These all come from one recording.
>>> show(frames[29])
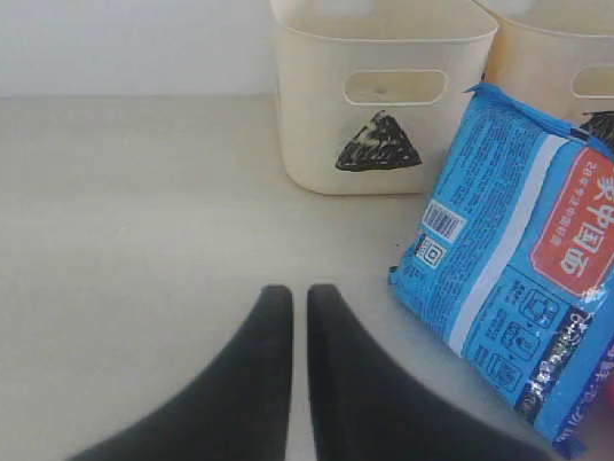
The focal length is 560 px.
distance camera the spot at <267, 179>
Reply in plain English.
Close to 21 inches.
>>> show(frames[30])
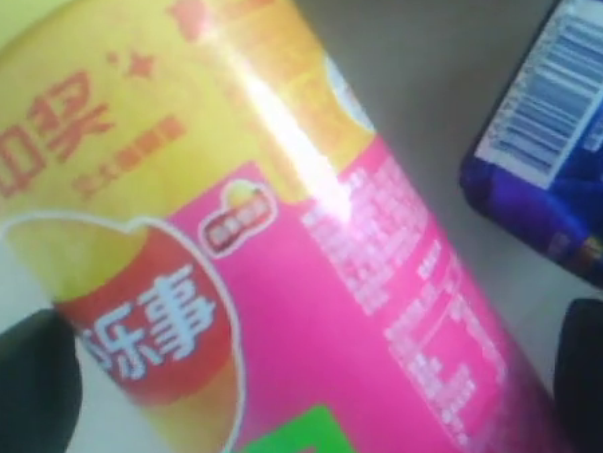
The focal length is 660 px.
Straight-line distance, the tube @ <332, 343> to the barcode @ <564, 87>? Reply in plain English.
Just about 2 inches.
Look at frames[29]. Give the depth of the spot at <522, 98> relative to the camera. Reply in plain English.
It's about 19 inches away.
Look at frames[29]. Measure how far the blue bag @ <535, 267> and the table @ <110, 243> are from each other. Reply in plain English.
They're about 12 inches apart.
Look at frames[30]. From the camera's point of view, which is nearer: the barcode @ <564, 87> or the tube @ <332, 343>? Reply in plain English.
Looks like the tube.
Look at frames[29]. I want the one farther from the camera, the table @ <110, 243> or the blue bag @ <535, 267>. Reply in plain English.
The table is more distant.
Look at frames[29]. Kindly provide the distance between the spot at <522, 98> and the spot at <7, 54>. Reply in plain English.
The distance is about 21 inches.
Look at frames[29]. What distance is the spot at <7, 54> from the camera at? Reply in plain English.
About 24 inches.
